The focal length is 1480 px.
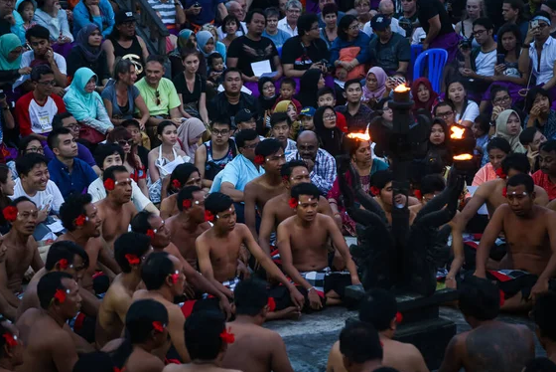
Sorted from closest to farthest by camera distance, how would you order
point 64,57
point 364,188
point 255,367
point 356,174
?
point 255,367
point 356,174
point 364,188
point 64,57

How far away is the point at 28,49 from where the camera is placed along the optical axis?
16199mm

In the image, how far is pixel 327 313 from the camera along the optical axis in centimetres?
1129

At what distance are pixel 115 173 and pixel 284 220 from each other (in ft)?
4.68

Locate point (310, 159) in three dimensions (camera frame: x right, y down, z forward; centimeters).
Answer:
(31, -25, 1424)

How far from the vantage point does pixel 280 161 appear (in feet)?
42.0

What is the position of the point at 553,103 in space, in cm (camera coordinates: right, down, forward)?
(318, -95, 1712)

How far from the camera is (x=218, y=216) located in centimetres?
1103

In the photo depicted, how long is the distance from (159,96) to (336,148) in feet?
7.59

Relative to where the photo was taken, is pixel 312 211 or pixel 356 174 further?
pixel 312 211

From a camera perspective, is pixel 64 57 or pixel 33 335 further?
pixel 64 57

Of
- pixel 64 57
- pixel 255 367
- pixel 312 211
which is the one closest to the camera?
pixel 255 367

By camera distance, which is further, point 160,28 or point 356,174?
point 160,28

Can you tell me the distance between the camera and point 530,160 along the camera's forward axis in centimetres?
1490

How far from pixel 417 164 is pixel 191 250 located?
2.34 meters

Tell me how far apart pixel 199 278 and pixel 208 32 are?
7.98m

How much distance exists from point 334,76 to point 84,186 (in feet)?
18.8

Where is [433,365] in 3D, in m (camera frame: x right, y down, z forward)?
(0.98, 1.13, 9.33)

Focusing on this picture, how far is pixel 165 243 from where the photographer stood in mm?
10728

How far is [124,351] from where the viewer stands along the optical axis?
7796 mm

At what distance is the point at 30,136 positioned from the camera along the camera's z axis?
45.2 feet

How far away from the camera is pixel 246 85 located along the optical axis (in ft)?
59.9

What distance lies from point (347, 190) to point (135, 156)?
5.20 metres
